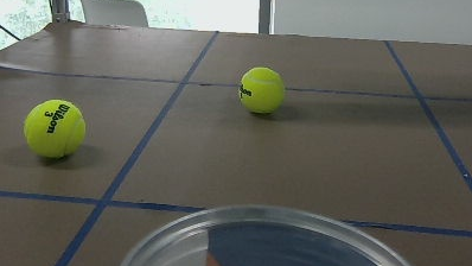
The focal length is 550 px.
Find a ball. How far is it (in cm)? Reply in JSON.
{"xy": [53, 124], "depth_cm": 63.2}
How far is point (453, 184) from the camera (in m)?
0.633
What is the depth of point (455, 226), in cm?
54.9
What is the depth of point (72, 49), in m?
1.118
